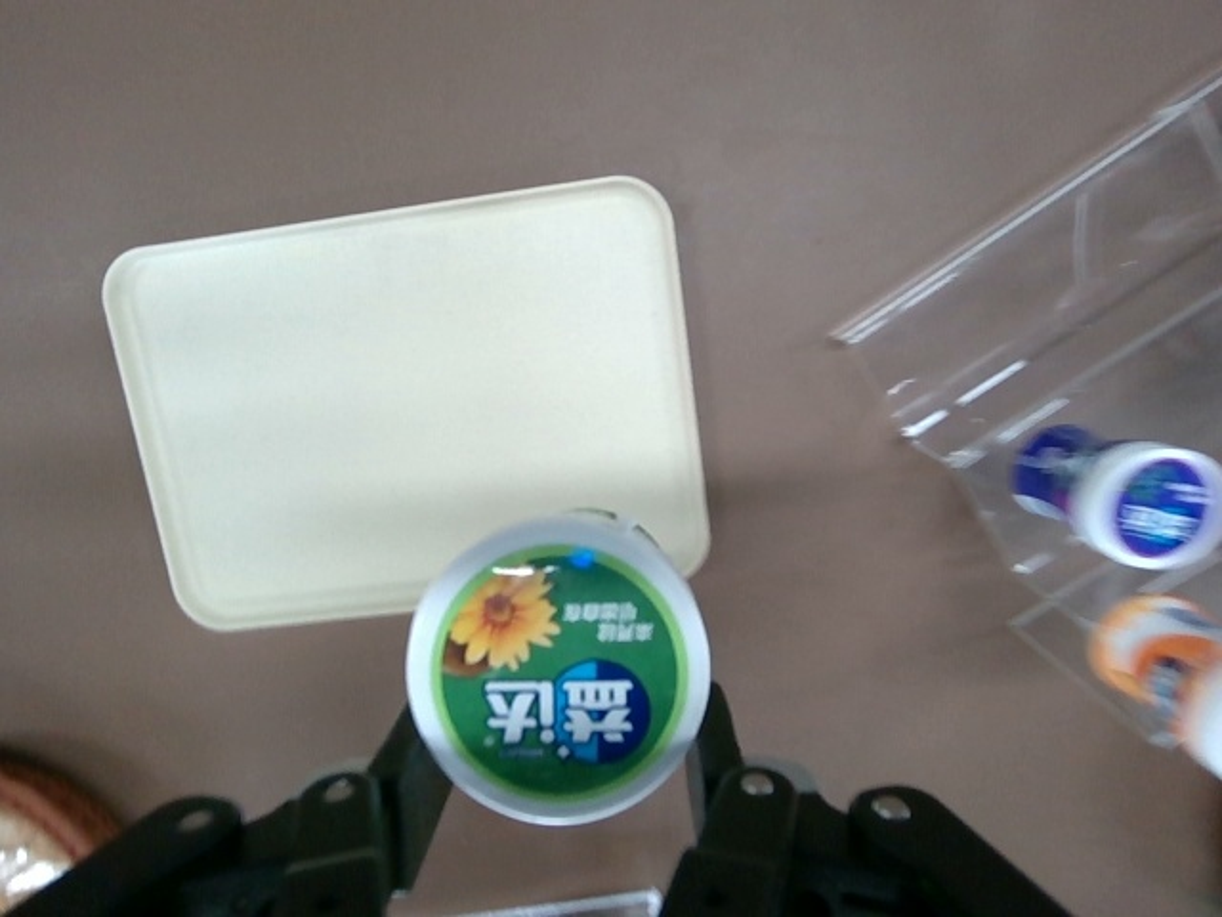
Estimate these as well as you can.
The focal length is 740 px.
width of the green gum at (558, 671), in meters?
Around 0.053 meters across.
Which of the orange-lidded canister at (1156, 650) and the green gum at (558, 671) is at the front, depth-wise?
Pretty sure it's the green gum.
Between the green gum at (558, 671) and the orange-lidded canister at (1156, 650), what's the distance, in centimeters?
Estimated: 30.4 centimeters.
